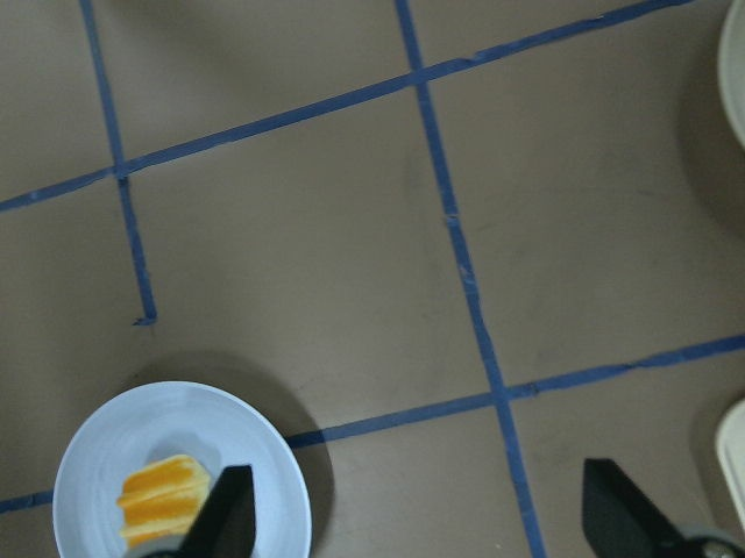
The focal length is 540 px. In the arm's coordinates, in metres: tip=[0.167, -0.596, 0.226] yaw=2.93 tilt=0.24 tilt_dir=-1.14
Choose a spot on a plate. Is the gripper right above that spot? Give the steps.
Plate: at (164, 419)
Where the gripper would land: (441, 384)
Gap right in the image ≈ -0.211 m
Gap up in the image ≈ -0.025 m
Image right, in the arm's axes = (cos(yaw), sin(yaw)) = (cos(2.93), sin(2.93)) = (-0.978, 0.210)
Image up, in the arm's axes = (-sin(yaw), cos(yaw)) = (-0.210, -0.978)
Move = gap right × image right + gap up × image up = -0.211 × (-0.978, 0.210) + (-0.025) × (-0.210, -0.978) = (0.212, -0.020) m
Goal = tip + move = (0.167, -0.596) + (0.212, -0.020) = (0.379, -0.616) m
Length of the move = √(0.212² + (-0.020)²) = 0.213 m
Lined up (within 0.02 m)? 0.213 ≥ 0.02, so no
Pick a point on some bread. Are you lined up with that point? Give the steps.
Bread: at (164, 494)
Where the gripper would land: (441, 384)
Gap right in the image ≈ -0.193 m
Gap up in the image ≈ -0.071 m
Image right, in the arm's axes = (cos(yaw), sin(yaw)) = (cos(2.93), sin(2.93)) = (-0.978, 0.210)
Image up, in the arm's axes = (-sin(yaw), cos(yaw)) = (-0.210, -0.978)
Move = gap right × image right + gap up × image up = -0.193 × (-0.978, 0.210) + (-0.071) × (-0.210, -0.978) = (0.204, 0.029) m
Goal = tip + move = (0.167, -0.596) + (0.204, 0.029) = (0.371, -0.567) m
Length of the move = √(0.204² + 0.029²) = 0.206 m
Lined up (within 0.02 m)? 0.206 ≥ 0.02, so no
